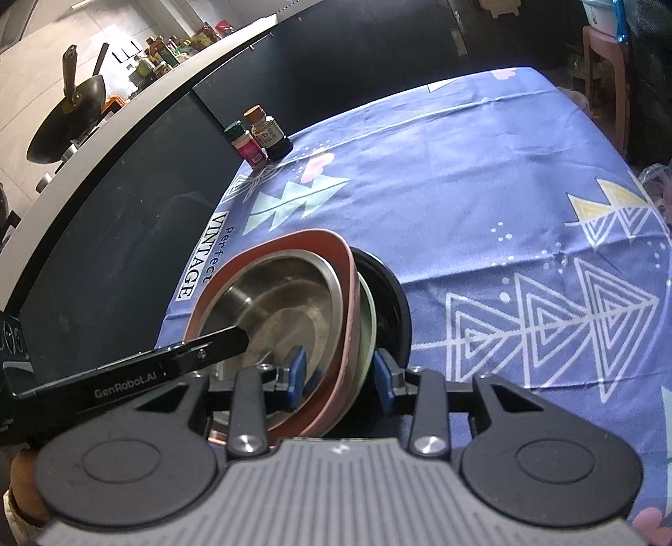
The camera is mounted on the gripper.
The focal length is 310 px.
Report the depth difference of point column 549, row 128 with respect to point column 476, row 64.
-83.0 centimeters
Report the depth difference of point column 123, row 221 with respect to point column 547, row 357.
31.4 centimeters
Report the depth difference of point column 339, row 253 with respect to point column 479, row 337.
-3.2 centimeters
